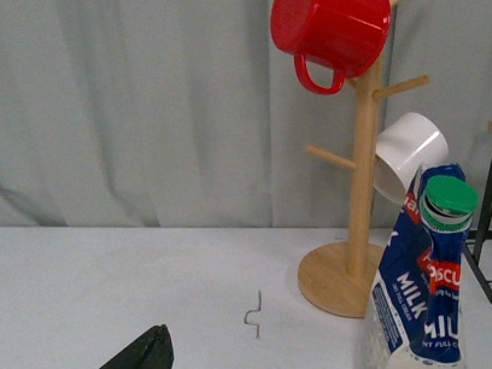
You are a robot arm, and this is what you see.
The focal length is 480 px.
Prompt: Along the approach axis only, how far from the fingertips to the cup at <331, 19>? (in millimeters) Roughly is fine.
Response: 294 millimetres

